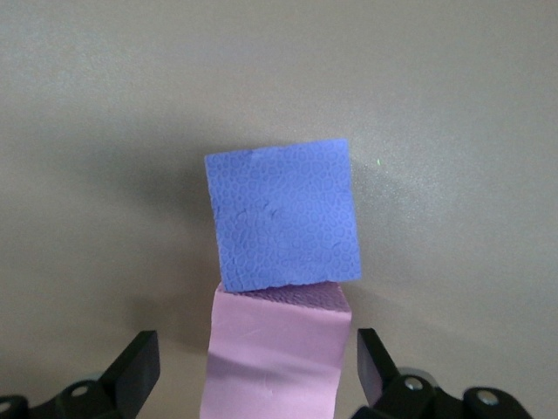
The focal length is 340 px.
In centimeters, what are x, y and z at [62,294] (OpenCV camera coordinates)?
(-13.2, 5.1, 20.2)

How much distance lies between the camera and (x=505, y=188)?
0.186 metres

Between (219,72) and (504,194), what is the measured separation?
0.172 metres

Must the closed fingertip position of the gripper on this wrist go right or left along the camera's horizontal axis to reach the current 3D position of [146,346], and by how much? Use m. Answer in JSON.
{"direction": "left", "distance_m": 0.044}

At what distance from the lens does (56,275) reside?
0.201 meters

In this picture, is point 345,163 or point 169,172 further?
point 169,172

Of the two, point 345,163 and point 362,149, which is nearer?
point 345,163

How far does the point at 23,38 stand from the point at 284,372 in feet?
0.728

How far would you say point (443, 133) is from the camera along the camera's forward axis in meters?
0.184

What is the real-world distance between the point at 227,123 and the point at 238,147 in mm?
14

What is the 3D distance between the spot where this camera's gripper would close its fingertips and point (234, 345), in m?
0.023

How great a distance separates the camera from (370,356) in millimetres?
126

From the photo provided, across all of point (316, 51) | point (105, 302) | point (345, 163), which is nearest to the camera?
point (345, 163)

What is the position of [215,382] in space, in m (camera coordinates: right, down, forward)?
(-0.028, 0.074, 0.145)

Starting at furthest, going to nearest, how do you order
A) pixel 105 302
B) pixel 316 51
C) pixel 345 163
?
pixel 105 302, pixel 316 51, pixel 345 163

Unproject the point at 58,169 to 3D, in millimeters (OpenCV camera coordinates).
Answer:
(-128, -24, 193)

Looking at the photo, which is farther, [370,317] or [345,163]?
[370,317]

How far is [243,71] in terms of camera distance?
18.4 centimetres

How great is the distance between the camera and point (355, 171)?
0.616 feet

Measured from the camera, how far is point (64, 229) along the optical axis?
19.7 cm

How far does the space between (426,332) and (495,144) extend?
113 millimetres

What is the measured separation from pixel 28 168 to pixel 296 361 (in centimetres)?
18.4

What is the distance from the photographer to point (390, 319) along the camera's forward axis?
0.197 metres

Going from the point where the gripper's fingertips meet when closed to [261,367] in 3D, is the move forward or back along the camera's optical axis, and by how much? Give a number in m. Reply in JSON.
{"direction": "back", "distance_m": 0.020}

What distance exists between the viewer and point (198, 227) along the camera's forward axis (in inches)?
7.66

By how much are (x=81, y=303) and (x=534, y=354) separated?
27.2cm

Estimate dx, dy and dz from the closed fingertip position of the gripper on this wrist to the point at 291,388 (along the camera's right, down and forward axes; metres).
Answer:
(0.015, 0.017, -0.019)
